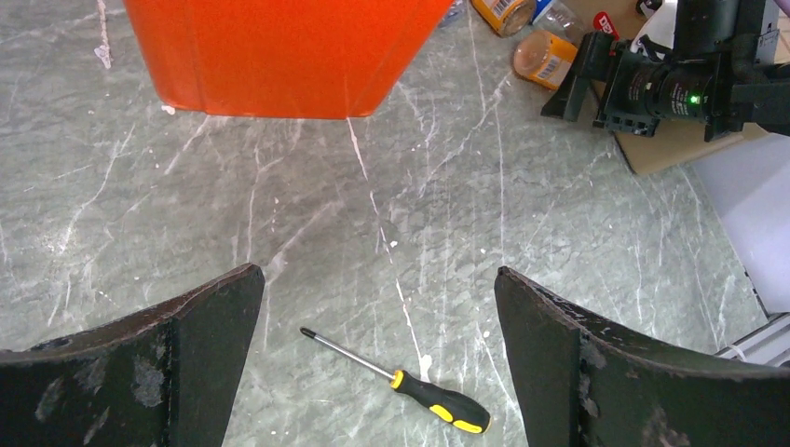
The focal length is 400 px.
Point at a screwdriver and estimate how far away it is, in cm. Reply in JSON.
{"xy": [454, 407], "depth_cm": 37.3}
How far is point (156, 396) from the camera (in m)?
0.08
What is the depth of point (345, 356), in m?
0.38
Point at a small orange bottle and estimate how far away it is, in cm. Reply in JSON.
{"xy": [544, 55], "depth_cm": 56.0}
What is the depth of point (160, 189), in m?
0.36
